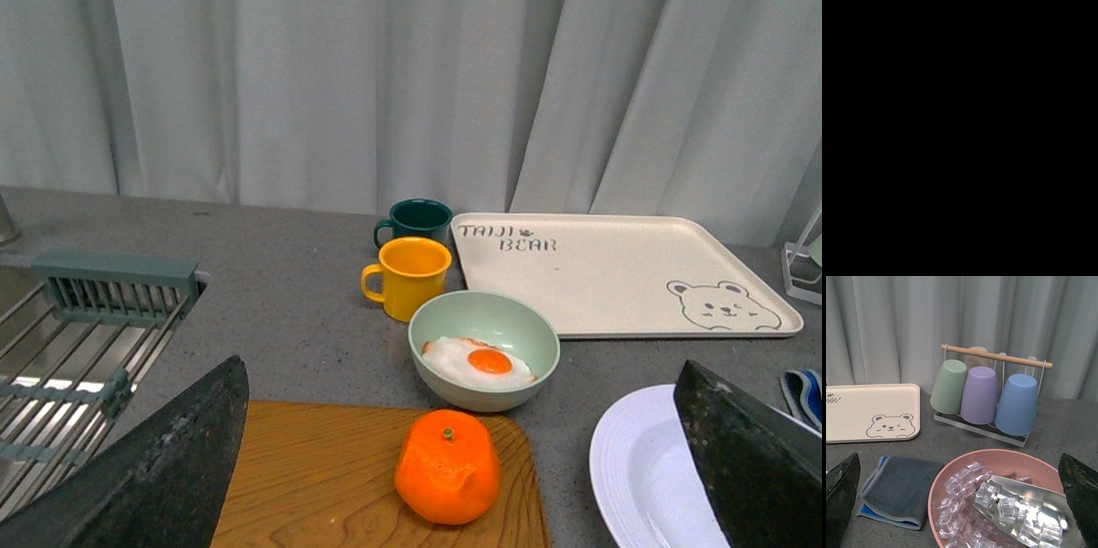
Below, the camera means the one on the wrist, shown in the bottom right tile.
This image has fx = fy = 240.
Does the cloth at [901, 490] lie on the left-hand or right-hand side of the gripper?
left

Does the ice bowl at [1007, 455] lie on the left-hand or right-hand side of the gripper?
right

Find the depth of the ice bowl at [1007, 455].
~0.377 meters

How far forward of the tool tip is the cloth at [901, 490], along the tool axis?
~0.212 meters

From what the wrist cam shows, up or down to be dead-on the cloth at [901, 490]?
down

